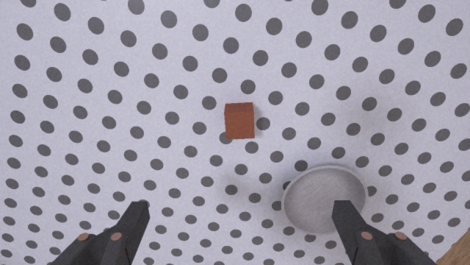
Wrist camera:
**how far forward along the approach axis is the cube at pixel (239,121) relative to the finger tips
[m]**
Roughly 0.106 m ahead of the tips.

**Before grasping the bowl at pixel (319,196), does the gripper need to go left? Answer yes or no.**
no

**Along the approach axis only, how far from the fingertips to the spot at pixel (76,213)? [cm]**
Something like 12.8 cm.

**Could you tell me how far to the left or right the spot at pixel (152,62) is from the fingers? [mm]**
Looks like 80 mm to the left.

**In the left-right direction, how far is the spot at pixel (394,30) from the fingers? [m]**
About 0.133 m to the right, I think.

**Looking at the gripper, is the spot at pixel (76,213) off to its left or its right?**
Left, judging by the image.

